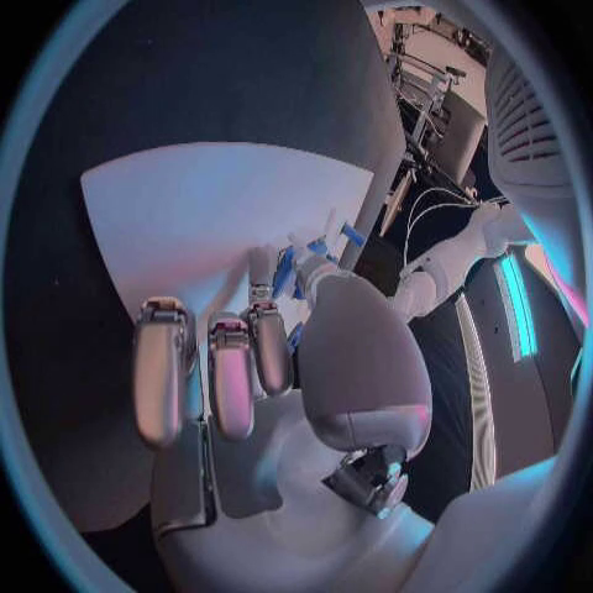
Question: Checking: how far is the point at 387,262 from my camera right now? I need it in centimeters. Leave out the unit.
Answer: 201.9

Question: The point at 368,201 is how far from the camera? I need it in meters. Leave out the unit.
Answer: 0.361

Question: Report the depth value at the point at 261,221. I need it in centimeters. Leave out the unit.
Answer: 12.1

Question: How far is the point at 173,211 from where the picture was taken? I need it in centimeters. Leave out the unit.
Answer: 6.5

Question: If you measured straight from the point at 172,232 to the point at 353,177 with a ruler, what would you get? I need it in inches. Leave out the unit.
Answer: 9.4

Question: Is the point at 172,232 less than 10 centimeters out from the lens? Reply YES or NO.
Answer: YES

